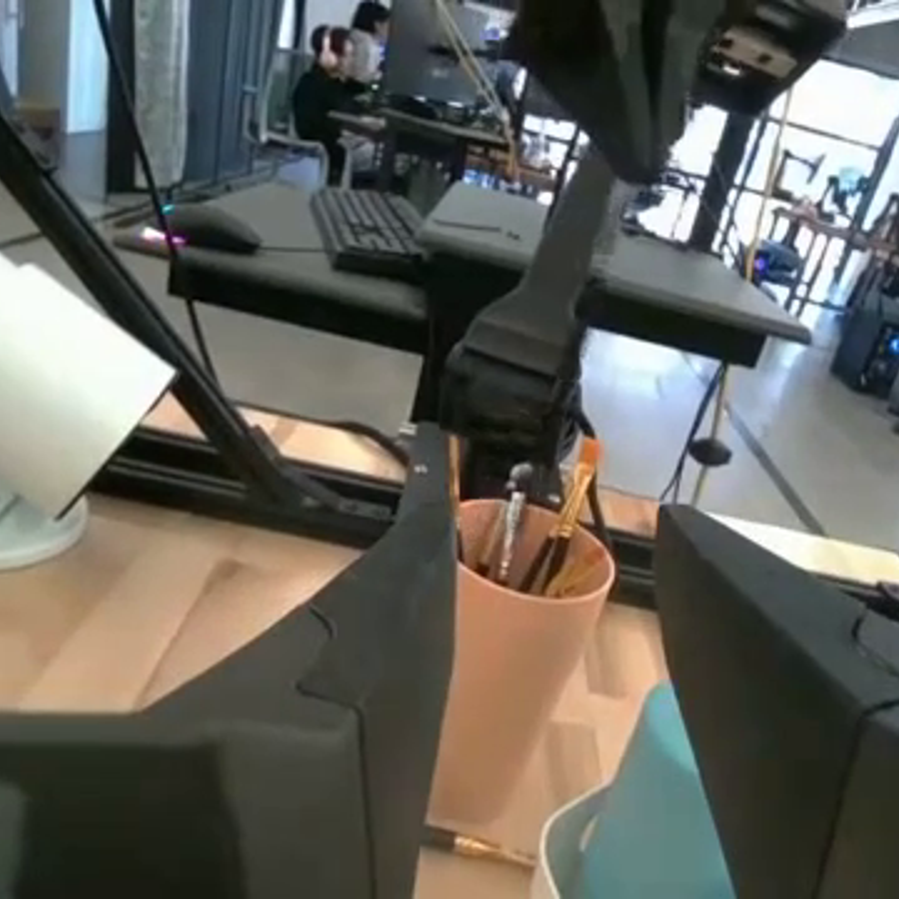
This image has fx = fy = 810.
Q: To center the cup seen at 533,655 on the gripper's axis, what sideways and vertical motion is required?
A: right by 0.4 cm / down by 12.7 cm
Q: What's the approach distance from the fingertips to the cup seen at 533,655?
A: roughly 16.9 cm
